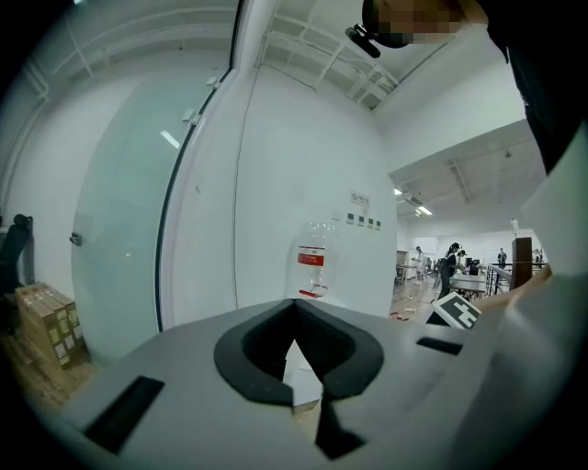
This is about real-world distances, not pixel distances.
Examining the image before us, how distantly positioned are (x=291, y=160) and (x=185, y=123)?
2.438 feet

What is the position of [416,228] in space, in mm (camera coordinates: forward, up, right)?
(4086, 191, 4447)

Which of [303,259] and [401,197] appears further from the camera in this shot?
[401,197]

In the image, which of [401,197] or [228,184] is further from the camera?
[401,197]

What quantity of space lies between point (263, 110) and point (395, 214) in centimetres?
176.1

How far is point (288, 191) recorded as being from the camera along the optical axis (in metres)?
0.956

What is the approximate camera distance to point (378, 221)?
50.85 inches

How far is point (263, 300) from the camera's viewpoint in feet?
2.706

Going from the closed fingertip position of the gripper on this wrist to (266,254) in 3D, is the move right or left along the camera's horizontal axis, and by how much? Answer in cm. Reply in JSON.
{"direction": "left", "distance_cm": 18.2}

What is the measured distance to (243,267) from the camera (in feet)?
2.630

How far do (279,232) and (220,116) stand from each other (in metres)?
1.036

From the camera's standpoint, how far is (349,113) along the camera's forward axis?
1371 millimetres

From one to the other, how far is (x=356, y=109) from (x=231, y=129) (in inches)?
68.18

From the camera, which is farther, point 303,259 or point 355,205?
point 355,205

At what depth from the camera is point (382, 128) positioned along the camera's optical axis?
1.567 metres

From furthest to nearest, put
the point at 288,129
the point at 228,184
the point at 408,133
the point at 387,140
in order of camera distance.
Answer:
the point at 387,140, the point at 408,133, the point at 288,129, the point at 228,184

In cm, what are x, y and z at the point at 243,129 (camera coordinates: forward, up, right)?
(87.6, 78.9, -38.3)

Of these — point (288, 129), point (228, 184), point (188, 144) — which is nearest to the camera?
point (188, 144)

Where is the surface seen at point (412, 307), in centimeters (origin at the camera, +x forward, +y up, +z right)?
(217.1, -157.2, 248.8)

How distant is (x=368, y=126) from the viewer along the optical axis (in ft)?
4.882

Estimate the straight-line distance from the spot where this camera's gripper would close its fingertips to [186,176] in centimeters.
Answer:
72.1

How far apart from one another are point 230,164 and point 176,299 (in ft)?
3.008

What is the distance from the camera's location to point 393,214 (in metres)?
1.416

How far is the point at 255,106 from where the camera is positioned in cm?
92.6

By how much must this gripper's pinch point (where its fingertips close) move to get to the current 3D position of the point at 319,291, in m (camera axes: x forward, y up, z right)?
(0.717, -0.314, 0.149)

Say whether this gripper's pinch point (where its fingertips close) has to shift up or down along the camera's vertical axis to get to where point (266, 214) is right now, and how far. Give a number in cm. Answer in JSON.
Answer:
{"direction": "up", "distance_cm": 17.8}

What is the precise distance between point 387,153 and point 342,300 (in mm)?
1886
